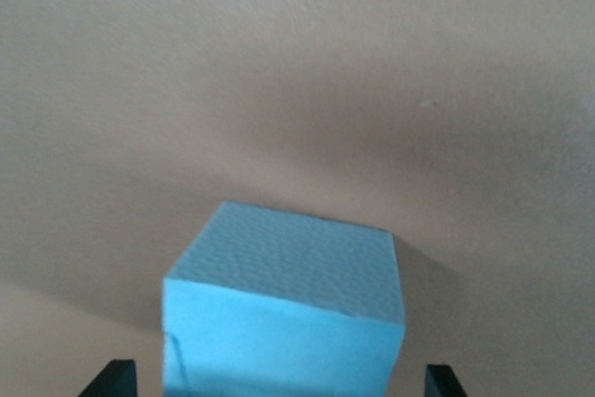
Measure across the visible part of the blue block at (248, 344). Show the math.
Actual size ≈ 5.8 cm
Edge pixels: (165, 328), (390, 372)
Apparent size = sqrt((390 - 165)^2 + (372 - 328)^2) = 229 px
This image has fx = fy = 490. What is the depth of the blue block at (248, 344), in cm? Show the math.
Depth = focal length * actual size / apparent size = 490 * 5.8 / 229 = 12.4 cm
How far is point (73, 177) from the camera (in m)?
0.164
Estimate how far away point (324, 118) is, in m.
0.152
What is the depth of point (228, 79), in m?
0.151
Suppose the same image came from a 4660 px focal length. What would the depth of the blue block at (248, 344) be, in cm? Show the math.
Depth = focal length * actual size / apparent size = 4660 * 5.8 / 229 = 118.0 cm
